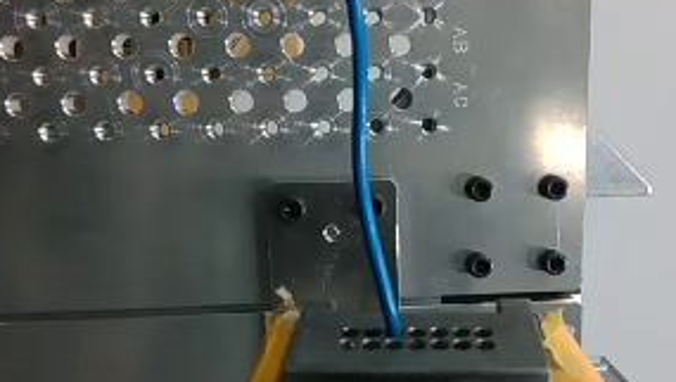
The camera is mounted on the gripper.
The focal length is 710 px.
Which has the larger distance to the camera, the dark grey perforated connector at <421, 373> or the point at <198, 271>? the point at <198, 271>
